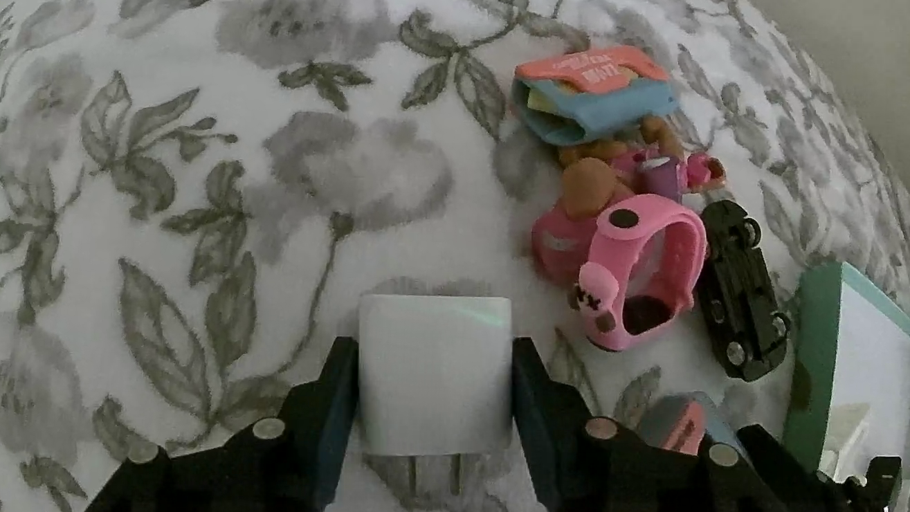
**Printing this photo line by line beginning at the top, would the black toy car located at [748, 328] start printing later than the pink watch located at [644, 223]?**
Yes.

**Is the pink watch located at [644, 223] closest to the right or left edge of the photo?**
Right.

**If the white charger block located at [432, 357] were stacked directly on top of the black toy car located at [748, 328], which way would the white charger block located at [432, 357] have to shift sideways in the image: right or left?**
Right.

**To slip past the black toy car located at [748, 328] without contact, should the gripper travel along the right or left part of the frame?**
Left.

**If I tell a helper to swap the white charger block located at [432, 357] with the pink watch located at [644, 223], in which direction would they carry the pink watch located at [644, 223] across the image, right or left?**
Left.

